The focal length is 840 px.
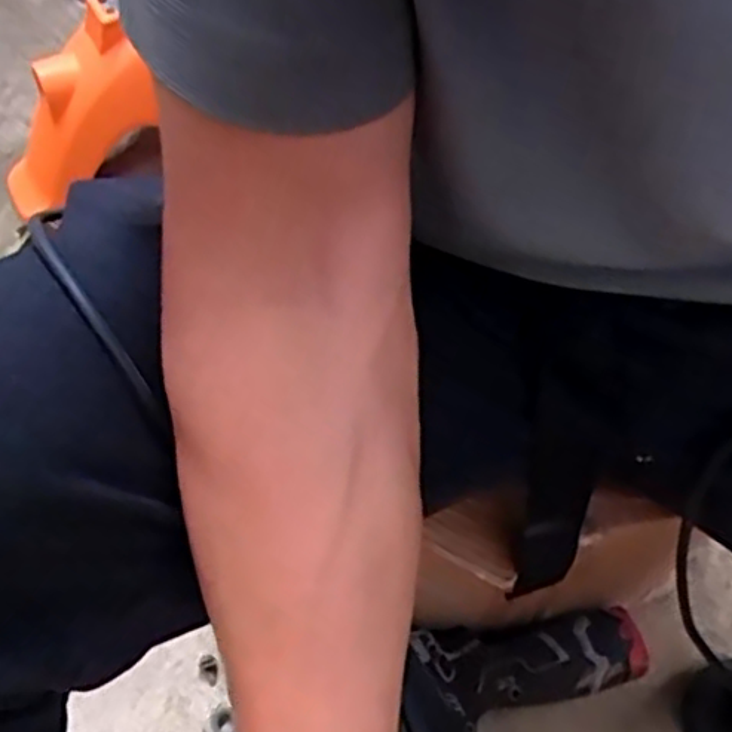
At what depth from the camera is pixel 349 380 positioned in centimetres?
27.1

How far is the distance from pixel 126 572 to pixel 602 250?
0.640ft

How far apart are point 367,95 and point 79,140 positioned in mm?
738

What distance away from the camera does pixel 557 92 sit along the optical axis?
24.3cm

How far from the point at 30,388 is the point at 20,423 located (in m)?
0.01

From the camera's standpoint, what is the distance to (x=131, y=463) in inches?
10.72

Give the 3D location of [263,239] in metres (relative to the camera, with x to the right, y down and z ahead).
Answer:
(-0.031, -0.037, 0.248)

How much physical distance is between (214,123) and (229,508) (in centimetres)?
11.6

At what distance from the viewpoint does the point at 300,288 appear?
0.847 feet

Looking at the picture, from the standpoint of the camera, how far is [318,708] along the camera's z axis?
0.28 m

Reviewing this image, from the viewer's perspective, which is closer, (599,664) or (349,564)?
(349,564)

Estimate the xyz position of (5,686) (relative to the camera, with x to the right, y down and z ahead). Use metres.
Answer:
(-0.112, 0.100, 0.252)

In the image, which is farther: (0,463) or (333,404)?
(333,404)

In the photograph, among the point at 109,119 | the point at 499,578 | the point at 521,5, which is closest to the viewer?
the point at 521,5

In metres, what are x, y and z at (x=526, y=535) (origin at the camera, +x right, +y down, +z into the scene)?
(0.085, 0.091, 0.462)

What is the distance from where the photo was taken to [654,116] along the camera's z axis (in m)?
0.24

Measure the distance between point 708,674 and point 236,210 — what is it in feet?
1.72

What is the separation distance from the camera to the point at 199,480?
0.27m

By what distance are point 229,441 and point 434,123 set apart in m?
0.11

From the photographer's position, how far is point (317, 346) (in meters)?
0.26

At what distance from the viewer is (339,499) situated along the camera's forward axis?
0.885ft

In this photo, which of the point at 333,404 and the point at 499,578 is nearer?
the point at 333,404

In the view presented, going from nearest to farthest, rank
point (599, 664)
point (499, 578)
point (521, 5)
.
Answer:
point (521, 5) < point (499, 578) < point (599, 664)
